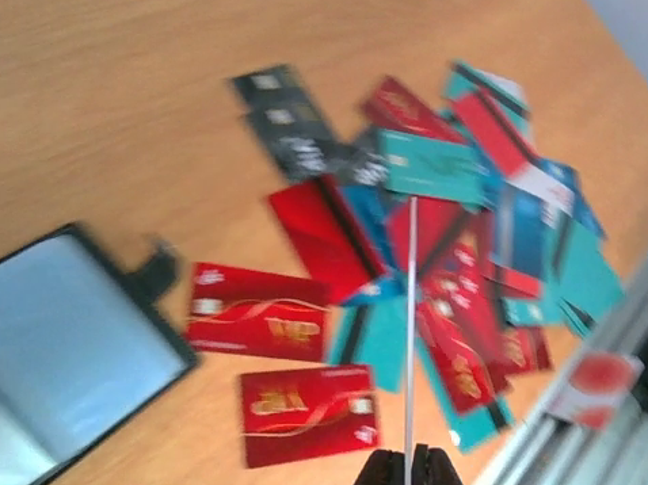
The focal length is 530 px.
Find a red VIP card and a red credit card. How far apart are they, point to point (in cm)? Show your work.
Red VIP card: at (307, 412), depth ≈ 31.8 cm
Red credit card: at (334, 247), depth ≈ 36.1 cm
Gap in the image plane ≈ 10.3 cm
Depth gap = 36.1 - 31.8 = 4.3 cm
Straight-line distance = √(gap in the image plane² + depth gap²) = √(10.3² + 4.3²) = 11.2 cm
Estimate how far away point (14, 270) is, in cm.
26.1
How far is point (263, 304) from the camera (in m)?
0.327
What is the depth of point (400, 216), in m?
0.395
